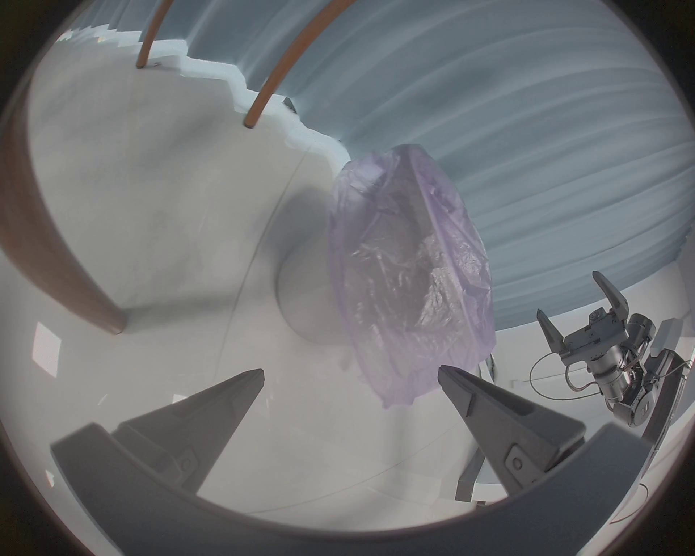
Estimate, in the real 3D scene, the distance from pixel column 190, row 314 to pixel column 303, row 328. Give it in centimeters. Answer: around 15.0 centimeters
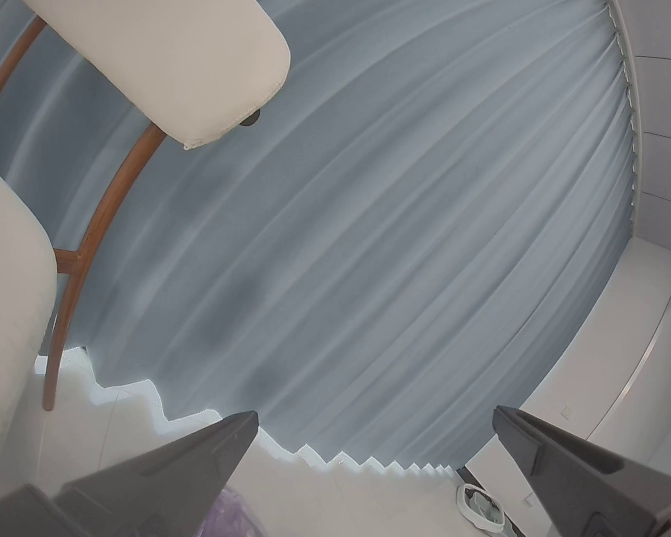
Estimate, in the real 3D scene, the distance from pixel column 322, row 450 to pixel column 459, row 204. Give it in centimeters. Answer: around 94.4 centimeters
